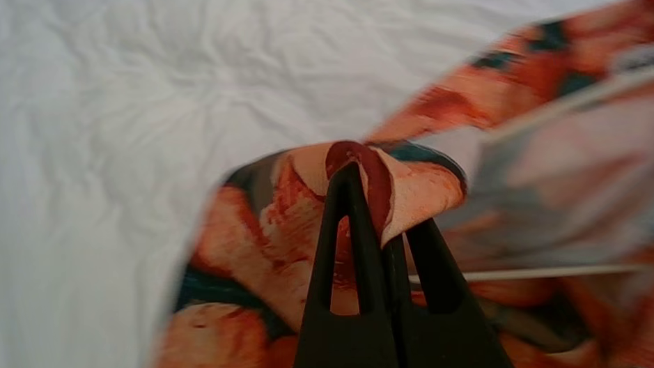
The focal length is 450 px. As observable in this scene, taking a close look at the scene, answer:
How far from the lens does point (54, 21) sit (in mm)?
652

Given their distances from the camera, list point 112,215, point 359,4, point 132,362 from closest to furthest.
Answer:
point 132,362 < point 112,215 < point 359,4

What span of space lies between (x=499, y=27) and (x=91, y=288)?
1.752 feet

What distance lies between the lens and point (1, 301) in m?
0.446

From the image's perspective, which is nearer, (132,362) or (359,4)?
(132,362)

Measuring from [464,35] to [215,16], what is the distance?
0.326m

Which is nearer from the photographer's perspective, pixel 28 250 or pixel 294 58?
pixel 28 250

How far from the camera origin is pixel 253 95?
0.543 m

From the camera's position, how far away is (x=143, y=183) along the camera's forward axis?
0.500 metres

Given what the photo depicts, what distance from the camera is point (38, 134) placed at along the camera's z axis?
1.801ft

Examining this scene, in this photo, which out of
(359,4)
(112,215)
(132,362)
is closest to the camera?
(132,362)

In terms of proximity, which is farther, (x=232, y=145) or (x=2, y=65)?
(x=2, y=65)

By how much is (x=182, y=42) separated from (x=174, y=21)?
0.044 metres

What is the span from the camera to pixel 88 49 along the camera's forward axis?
61.7 centimetres

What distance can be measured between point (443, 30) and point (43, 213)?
0.504m

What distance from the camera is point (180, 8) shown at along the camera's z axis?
636 millimetres

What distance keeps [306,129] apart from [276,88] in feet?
0.239

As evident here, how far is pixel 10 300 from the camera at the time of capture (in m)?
0.446

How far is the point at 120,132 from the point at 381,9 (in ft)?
1.168

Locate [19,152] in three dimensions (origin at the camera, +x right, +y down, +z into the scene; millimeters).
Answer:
(-365, -37, 538)

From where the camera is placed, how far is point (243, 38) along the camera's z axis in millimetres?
590

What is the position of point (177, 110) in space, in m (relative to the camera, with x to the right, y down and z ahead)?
(-0.179, -0.088, 0.548)

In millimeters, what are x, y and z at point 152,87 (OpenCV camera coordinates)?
(-218, -120, 572)
